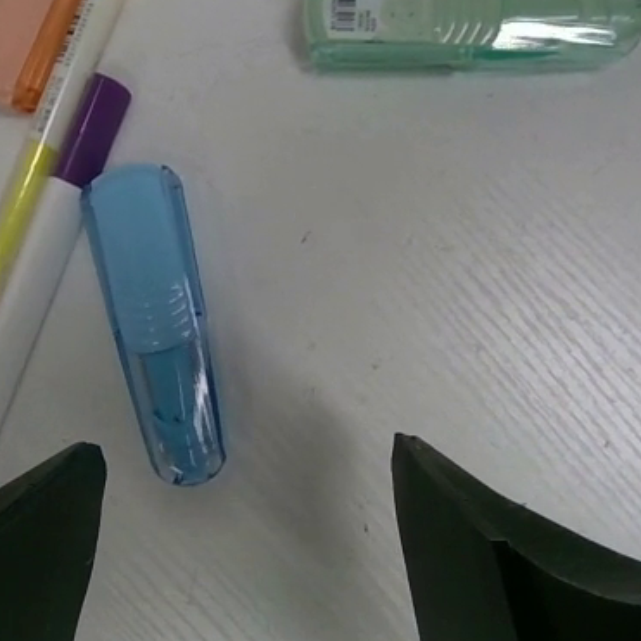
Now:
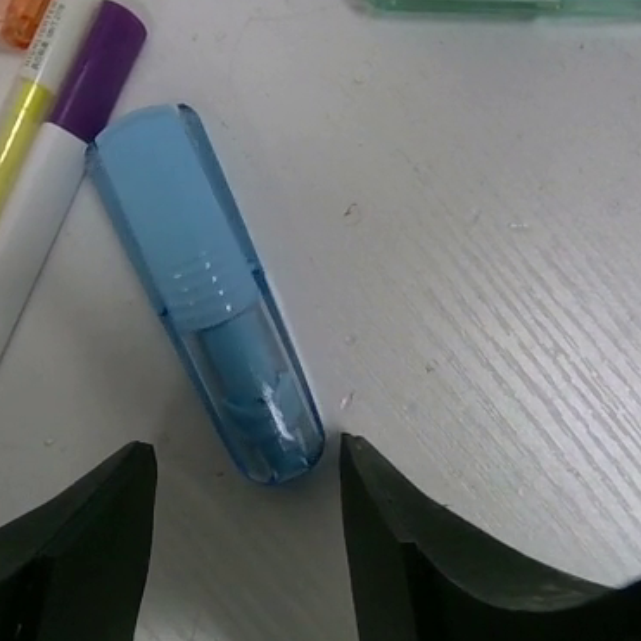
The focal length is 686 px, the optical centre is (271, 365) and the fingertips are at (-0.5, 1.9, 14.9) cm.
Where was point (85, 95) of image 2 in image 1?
[82, 153]
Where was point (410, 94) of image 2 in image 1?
[351, 140]
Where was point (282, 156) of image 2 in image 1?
[247, 195]
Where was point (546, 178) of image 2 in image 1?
[465, 206]
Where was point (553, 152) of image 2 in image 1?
[470, 184]
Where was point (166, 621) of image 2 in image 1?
[168, 579]
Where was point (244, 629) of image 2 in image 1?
[233, 583]
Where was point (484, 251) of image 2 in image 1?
[417, 268]
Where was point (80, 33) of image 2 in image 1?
[76, 101]
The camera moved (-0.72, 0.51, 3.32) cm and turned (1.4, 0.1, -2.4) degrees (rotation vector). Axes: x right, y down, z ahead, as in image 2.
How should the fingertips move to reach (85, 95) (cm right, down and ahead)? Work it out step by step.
Same point in image 1: (82, 153)
Lens distortion: small
With the camera's turn undone = (82, 153) rotated by (-1.4, -0.1, 2.4) degrees = (91, 163)
Shift in y = 163 - 95 = 68 px
Pixels from centre = 163 - 365 = -202 px
Depth = (focal length * move down - pixels from centre * move ahead) / shift = (686 * 0.51 - (-202) * 3.32) / 68 = (349.86 - (-670.64)) / 68 = 1020.5 / 68 = 15.0 cm
Right of the camera = (x - centre x) * depth / focal length = (85 - 271) * 15.0 / 686 = -4.1 cm
Down from the camera = (y - centre y) * depth / focal length = (95 - 365) * 15.0 / 686 = -5.9 cm
From the fingertips = (right, down, depth) - fingertips = (-4.1, -5.9, 15.0) - (-0.5, 1.9, 14.9) = (-3.6, -7.8, 0.1) cm
If I closed now, would that point be between the fingertips? no
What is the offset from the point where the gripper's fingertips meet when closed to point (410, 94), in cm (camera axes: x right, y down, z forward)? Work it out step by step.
Same point in image 1: (351, 140)
Lens distortion: small
With the camera's turn undone = (351, 140) rotated by (-1.4, -0.1, 2.4) degrees = (358, 162)
Shift in y = 162 - 94 = 68 px
Pixels from centre = 162 - 365 = -203 px
Depth = (focal length * move down - pixels from centre * move ahead) / shift = (686 * 0.51 - (-203) * 3.32) / 68 = (349.86 - (-673.96)) / 68 = 1023.82 / 68 = 15.1 cm
Right of the camera = (x - centre x) * depth / focal length = (410 - 271) * 15.1 / 686 = 3.1 cm
Down from the camera = (y - centre y) * depth / focal length = (94 - 365) * 15.1 / 686 = -6.0 cm
From the fingertips = (right, down, depth) - fingertips = (3.1, -6.0, 15.1) - (-0.5, 1.9, 14.9) = (3.6, -7.9, 0.2) cm
If I closed now, would that point be between the fingertips? no
